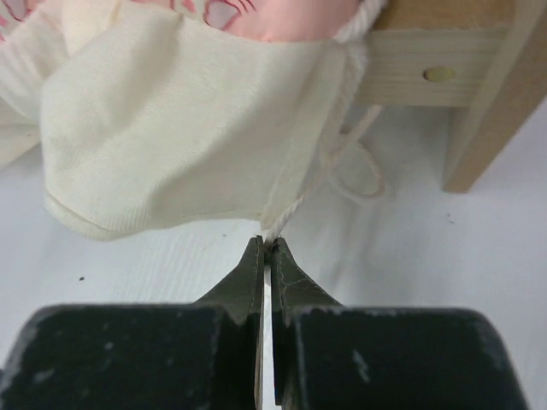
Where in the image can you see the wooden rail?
[427,73]

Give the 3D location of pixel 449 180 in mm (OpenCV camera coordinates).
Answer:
(94, -14, 178)

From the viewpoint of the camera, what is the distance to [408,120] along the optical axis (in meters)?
0.21

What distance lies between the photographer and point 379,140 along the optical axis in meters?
0.21

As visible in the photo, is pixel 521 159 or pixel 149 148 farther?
pixel 521 159

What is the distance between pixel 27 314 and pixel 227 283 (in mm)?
279

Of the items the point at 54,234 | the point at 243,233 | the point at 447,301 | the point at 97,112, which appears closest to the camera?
the point at 97,112

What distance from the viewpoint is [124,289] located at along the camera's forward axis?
0.830 ft

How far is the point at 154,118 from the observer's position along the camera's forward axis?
13.8 centimetres

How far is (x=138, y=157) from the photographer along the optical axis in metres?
0.14

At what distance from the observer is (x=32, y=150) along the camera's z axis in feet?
1.05

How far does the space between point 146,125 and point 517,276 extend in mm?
196

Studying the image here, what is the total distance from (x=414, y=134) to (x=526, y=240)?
0.08 metres

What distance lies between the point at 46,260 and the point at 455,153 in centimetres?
32.0

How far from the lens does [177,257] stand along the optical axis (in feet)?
0.80

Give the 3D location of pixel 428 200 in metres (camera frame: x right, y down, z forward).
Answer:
(0.090, -0.003, 0.193)

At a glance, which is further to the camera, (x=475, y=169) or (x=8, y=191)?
(x=8, y=191)

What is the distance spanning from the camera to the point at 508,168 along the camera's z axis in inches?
7.21
